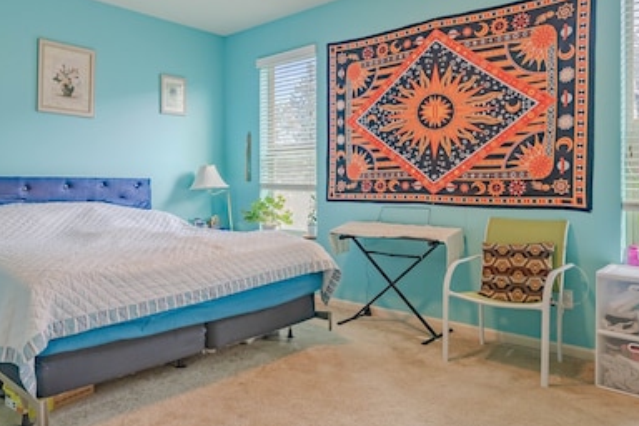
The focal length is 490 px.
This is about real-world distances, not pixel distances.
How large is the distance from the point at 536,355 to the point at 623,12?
2.10 metres

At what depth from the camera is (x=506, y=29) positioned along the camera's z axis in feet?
11.0

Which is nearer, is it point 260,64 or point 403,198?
point 403,198

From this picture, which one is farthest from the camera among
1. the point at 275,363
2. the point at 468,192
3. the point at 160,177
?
the point at 160,177

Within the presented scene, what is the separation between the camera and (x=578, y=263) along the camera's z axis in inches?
128

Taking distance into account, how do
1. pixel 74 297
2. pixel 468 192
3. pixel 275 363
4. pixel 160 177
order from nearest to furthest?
pixel 74 297
pixel 275 363
pixel 468 192
pixel 160 177

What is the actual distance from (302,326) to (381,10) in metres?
2.56

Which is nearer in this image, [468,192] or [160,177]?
[468,192]

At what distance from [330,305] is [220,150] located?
6.55ft

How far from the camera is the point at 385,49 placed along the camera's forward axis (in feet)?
12.8

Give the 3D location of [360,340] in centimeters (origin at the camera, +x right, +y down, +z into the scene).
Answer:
(26, 85, 350)

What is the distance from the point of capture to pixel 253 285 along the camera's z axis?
2.82 meters

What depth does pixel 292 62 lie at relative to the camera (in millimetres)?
4581

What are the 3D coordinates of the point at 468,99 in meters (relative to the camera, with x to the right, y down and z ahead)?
(1.03, -0.81, 3.54)

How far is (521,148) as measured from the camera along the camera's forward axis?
3.37m

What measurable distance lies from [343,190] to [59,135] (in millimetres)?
2407

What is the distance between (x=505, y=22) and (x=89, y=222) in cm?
321

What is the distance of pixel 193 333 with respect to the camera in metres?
2.61

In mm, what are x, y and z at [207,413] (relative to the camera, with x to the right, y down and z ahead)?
(-533, 926, 2350)

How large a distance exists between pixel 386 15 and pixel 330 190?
4.98 feet

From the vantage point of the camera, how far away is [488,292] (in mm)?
3186

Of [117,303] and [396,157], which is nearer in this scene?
[117,303]

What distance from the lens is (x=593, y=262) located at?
3.19 meters
